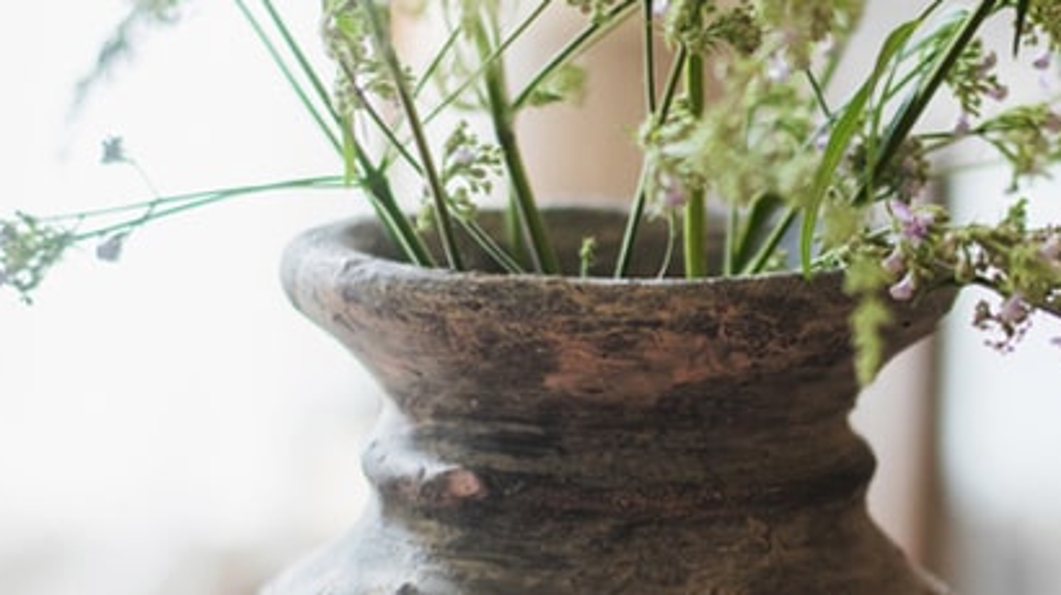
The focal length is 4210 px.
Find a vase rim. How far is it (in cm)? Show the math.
Pixel: (568, 228)
Opposite edges: (288, 244), (842, 275)
Size in pixels = √((842 - 288)² + (275 - 244)²) = 555 px
Real size ≈ 11.8 cm
Depth = focal length · real size / size in pixels = 4210 · 11.8 / 555 = 89.5 cm
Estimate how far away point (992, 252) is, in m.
0.784
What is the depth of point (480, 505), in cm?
85.8
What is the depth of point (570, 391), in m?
0.836
